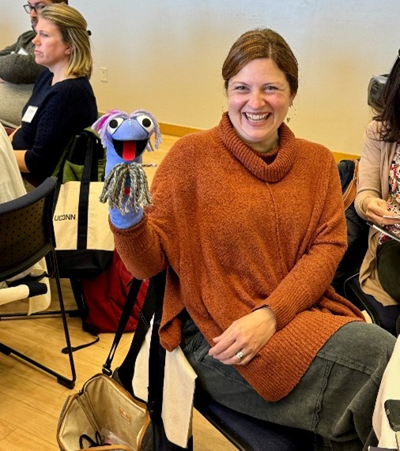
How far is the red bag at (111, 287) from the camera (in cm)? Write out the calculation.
Edges: (114, 251), (114, 333)
Real size ≈ 33.4 cm
Size in the image = 333 - 251 = 82 px
Focal length ≈ 510 px
Distance from the camera = focal length * real size / size in the image = 510 * 33.4 / 82 = 207.7 cm
